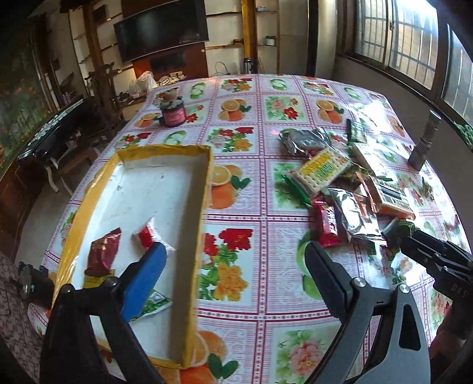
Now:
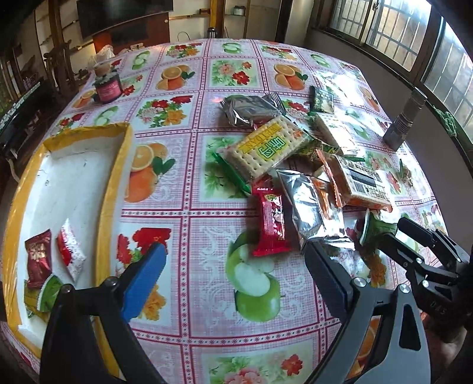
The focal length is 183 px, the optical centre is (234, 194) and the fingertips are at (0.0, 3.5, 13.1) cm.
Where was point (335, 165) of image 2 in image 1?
[370, 183]
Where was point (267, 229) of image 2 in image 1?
[325, 229]
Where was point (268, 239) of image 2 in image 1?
[325, 236]
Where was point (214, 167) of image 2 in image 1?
[282, 185]
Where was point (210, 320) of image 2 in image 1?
[283, 298]
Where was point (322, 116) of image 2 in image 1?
[358, 145]
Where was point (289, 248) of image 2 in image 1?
[341, 243]
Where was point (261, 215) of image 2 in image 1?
[320, 220]
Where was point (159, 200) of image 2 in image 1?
[241, 208]
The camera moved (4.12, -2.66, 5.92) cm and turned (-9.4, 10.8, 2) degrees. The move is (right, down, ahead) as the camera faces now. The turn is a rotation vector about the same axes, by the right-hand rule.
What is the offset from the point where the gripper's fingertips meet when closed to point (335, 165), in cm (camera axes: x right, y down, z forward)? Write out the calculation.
Match in image 1: (370, 183)
Lens distortion: large, but it has little effect on this depth
With the camera's turn undone = (370, 183) rotated by (9.4, -10.8, -2) degrees = (324, 151)
Shift in y = 151 - 165 = -14 px
Pixels from centre = 151 - 194 = -43 px
Depth = (focal length × move down - pixels from centre × move ahead) / shift = (183 × (-2.66) - (-43) × 5.92) / (-14) = (-486.78 - (-254.56)) / (-14) = -232.22 / (-14) = 16.6 cm
Right of the camera ≈ 10.4 cm
Down from the camera ≈ -3.0 cm
From the fingertips = (right, down, depth) - fingertips = (10.4, -3.0, 16.6) - (0.0, 3.5, 13.1) = (10.4, -6.5, 3.5) cm
If I closed now, would that point be between the fingertips? no
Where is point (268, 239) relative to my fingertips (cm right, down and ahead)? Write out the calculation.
Match in image 1: (325, 236)
Lens distortion: too large to triangulate
Depth ≈ 15.2 cm
Right of the camera = (x - centre x) × depth / focal length = (268 - 234) × 15.2 / 183 = 2.8 cm
Down from the camera = (y - centre y) × depth / focal length = (239 - 194) × 15.2 / 183 = 3.7 cm
From the fingertips = (right, down, depth) - fingertips = (2.8, 3.7, 15.2) - (0.0, 3.5, 13.1) = (2.8, 0.2, 2.1) cm
If I closed now, would that point be between the fingertips? no
